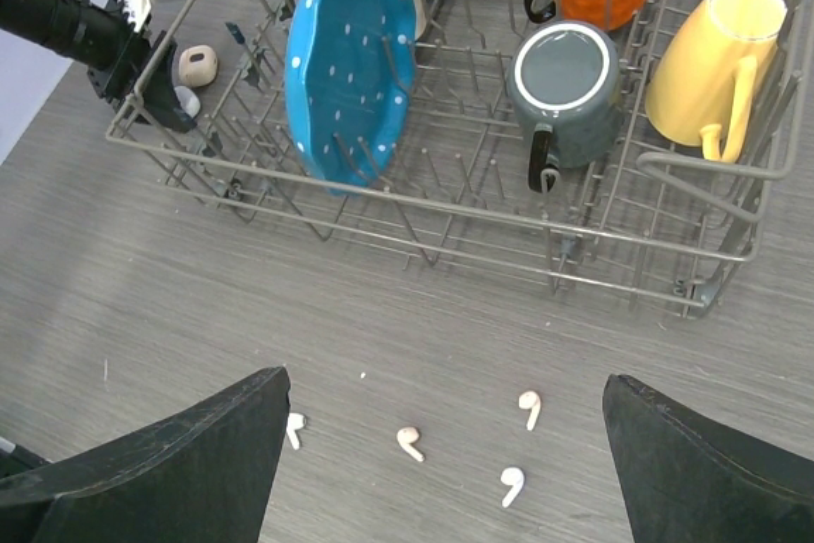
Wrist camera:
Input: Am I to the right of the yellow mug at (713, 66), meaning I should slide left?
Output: nope
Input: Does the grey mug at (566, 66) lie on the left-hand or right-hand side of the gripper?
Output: right
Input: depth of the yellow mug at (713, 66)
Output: 39.4 cm
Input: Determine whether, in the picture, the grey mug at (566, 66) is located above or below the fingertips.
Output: above
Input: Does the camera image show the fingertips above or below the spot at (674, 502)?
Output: above
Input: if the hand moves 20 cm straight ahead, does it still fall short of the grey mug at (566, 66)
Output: yep
